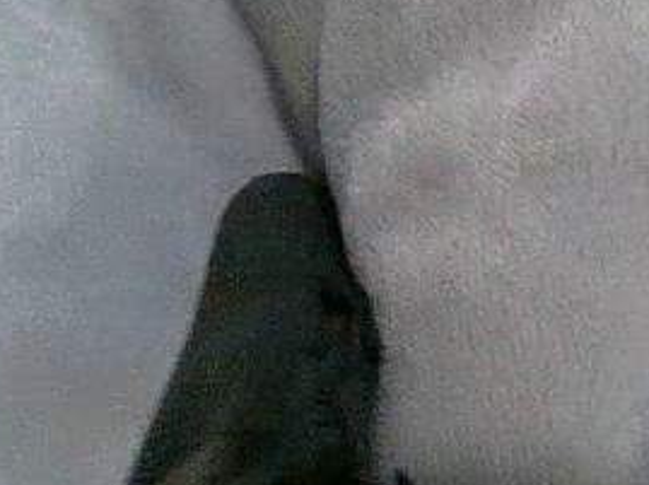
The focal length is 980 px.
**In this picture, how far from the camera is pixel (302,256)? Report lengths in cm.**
It's about 7 cm away.

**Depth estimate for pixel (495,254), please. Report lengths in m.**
0.06 m.

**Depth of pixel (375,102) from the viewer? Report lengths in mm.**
Approximately 71 mm.

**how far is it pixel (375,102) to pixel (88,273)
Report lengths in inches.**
2 in

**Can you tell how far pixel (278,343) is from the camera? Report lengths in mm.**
Roughly 63 mm.

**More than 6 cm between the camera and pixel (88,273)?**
yes

